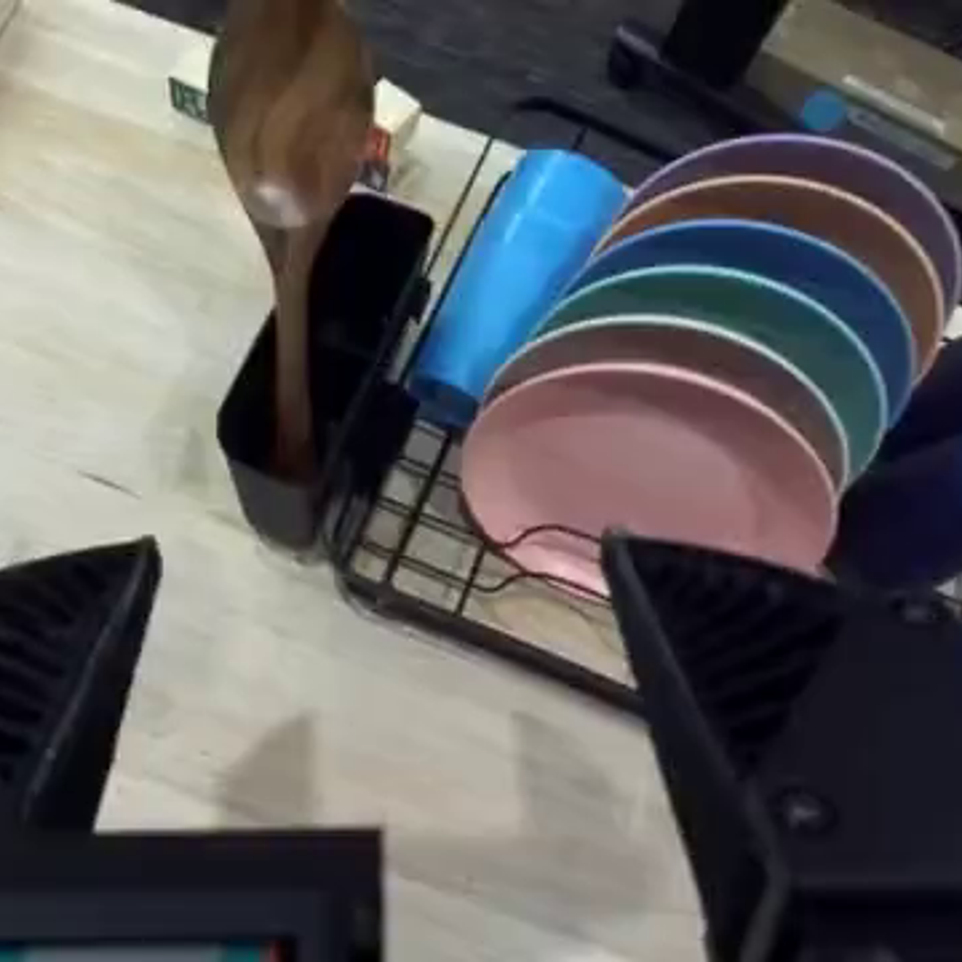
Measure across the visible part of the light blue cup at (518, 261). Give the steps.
True size ≈ 16.3 cm
Edge pixels: (422, 407), (588, 158)
Size in pixels = √((588 - 422)² + (407 - 158)²) = 299 px
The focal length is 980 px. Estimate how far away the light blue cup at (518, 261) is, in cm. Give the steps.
Distance from the camera = focal length · true size / size in pixels = 980 · 16.3 / 299 = 53.4 cm
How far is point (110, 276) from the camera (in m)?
0.581
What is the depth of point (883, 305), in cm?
43.7
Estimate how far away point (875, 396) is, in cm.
44.0
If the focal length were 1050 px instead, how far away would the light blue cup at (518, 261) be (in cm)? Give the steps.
Distance from the camera = focal length · true size / size in pixels = 1050 · 16.3 / 299 = 57.2 cm
